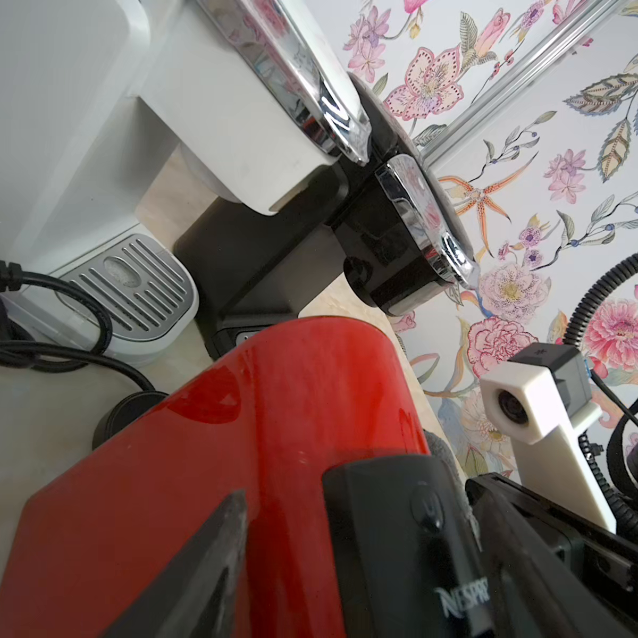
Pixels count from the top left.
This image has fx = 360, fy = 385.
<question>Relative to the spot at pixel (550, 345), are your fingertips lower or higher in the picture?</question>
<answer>In the picture, the fingertips appear lower than the spot at pixel (550, 345).</answer>
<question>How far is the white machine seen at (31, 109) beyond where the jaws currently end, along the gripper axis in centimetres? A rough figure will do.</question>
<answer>13 cm.</answer>
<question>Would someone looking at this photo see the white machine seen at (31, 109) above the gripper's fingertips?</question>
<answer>Yes.</answer>
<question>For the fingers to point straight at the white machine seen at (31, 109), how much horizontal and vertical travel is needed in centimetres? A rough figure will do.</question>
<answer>Move 16 cm to the left and 9 cm up.</answer>
